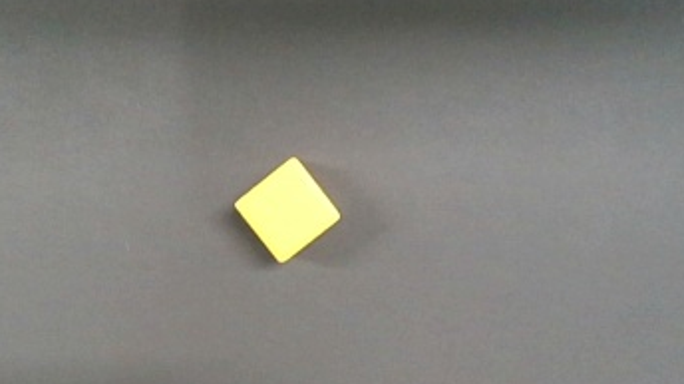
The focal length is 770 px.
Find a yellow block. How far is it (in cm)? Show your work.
Location: (289, 209)
Opposite edges: (257, 233), (319, 186)
Apparent span = sqrt((319 - 257)^2 + (233 - 186)^2) = 78 px
True span ≈ 5.0 cm
Depth = focal length * true span / apparent span = 770 * 5.0 / 78 = 49.4 cm
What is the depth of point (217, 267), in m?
0.557
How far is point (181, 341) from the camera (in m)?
0.566
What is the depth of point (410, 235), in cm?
54.9
